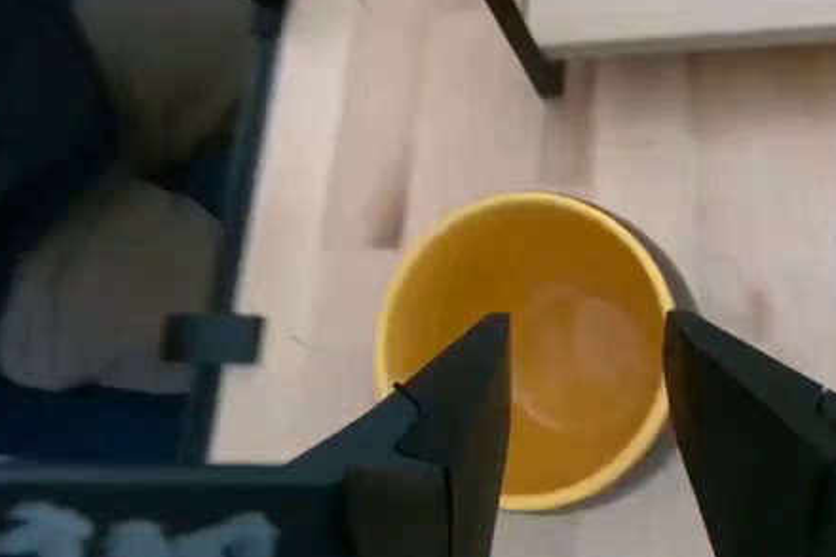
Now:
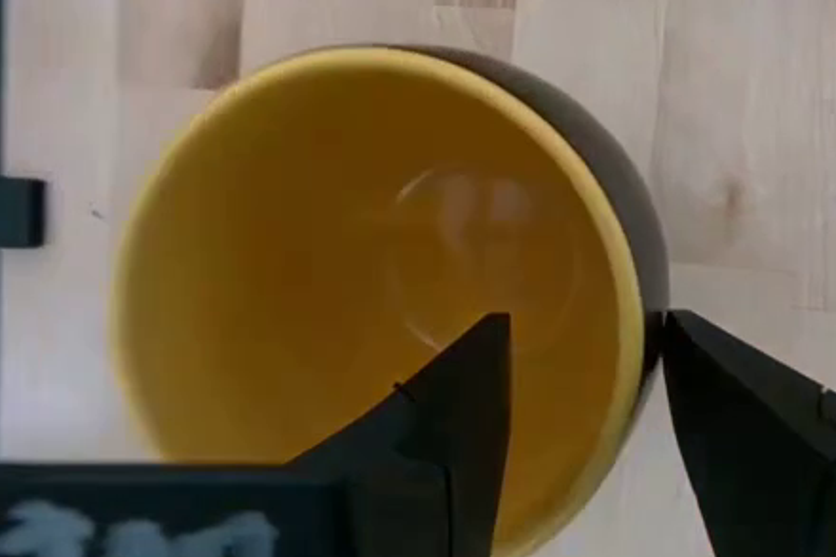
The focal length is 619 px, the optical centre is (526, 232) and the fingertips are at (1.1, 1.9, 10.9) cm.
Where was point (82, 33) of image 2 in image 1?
[300, 216]
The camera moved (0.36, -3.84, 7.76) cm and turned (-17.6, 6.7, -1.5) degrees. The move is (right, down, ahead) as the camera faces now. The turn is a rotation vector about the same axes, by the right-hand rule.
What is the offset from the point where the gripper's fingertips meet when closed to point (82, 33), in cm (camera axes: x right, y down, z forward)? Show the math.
In image 1: (300, 216)
Lens distortion: small
Without the rotation = (300, 216) rotated by (17.6, -6.7, 1.5) degrees = (200, 3)
Parallax in x = 200 - 82 = 118 px
Pixels from centre = 200 - 526 = -326 px
Depth = (focal length * move right - pixels from centre * move ahead) / parallax = (619 * 0.36 - (-326) * 7.76) / 118 = (222.84 - (-2529.76)) / 118 = 2752.6 / 118 = 23.3 cm
Right of the camera ≈ -17.0 cm
Down from the camera ≈ -7.6 cm
From the fingertips = (right, down, depth) - fingertips = (-17.0, -7.6, 23.3) - (1.1, 1.9, 10.9) = (-18.1, -9.5, 12.4) cm
Between the fingers? no
